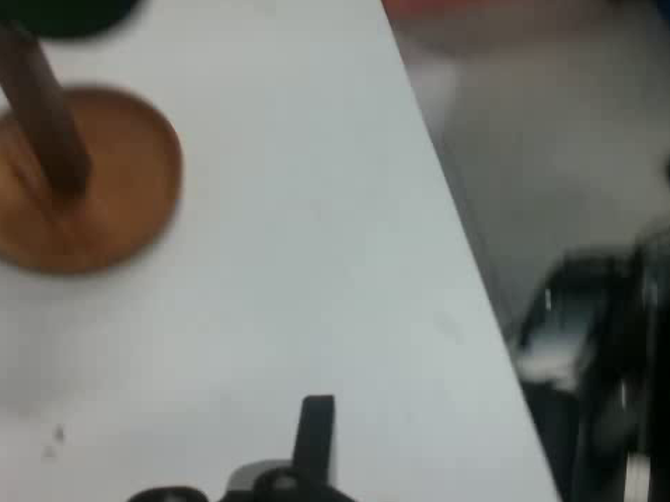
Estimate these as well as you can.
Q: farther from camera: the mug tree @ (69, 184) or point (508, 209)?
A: point (508, 209)
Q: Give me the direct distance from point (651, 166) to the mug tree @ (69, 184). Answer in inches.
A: about 40.3 in
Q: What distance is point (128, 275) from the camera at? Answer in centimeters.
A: about 55.8 cm
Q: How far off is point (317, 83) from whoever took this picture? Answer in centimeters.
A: about 64.1 cm
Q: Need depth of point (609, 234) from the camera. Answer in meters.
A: about 1.273 m
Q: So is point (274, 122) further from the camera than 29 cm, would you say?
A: yes
